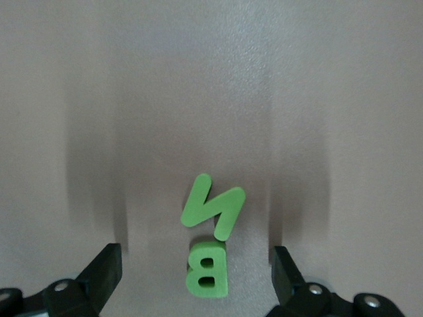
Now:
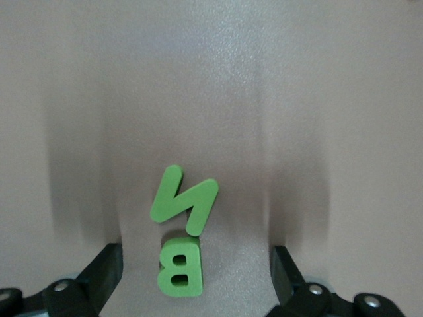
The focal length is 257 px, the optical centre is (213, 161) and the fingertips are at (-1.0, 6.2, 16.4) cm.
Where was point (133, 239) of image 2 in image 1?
[160, 240]
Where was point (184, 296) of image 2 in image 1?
[209, 297]
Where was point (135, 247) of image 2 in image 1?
[162, 249]
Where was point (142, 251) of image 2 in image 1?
[170, 252]
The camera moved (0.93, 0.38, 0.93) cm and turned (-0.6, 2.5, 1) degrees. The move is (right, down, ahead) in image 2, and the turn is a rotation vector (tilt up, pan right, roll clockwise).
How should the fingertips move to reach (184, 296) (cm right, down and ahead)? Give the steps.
Same point in image 1: (209, 297)
Lens distortion: small
Without the rotation = (209, 297) rotated by (0.6, -2.5, -1) degrees = (200, 294)
Disparity in x = 200 − 184 = 16 px
Pixels from centre = 200 − 213 = -13 px
Depth = (focal length × move right − pixels from centre × move ahead) ÷ disparity = (257 × 0.93 − (-13) × 0.93) ÷ 16 = (239.01 − (-12.09)) ÷ 16 = 251.1 ÷ 16 = 15.7 cm
Right of the camera ≈ -1.8 cm
Down from the camera ≈ 8.4 cm
Offset = (right, down, depth) − fingertips = (-1.8, 8.4, 15.7) − (-1.0, 6.2, 16.4) = (-0.8, 2.2, -0.7) cm
If I closed now, would that point be between the fingertips? no
